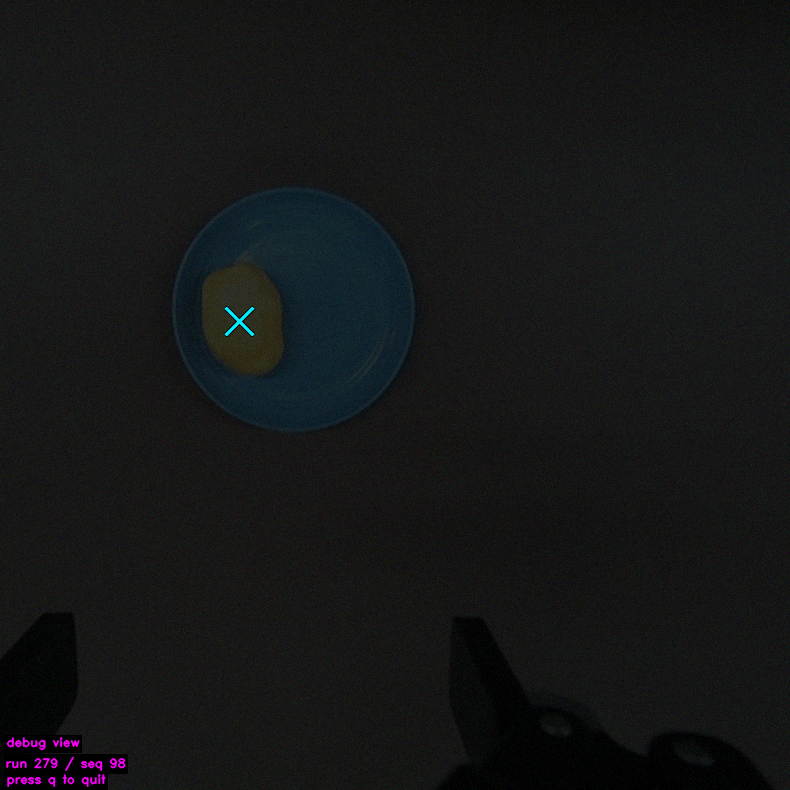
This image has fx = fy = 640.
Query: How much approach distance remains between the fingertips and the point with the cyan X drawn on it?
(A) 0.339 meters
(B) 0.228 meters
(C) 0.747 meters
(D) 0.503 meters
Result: (A) 0.339 meters
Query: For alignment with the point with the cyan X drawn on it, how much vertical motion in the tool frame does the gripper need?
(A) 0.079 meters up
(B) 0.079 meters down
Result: (A) 0.079 meters up
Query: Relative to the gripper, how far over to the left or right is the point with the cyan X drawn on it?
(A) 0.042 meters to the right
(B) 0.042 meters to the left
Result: (B) 0.042 meters to the left
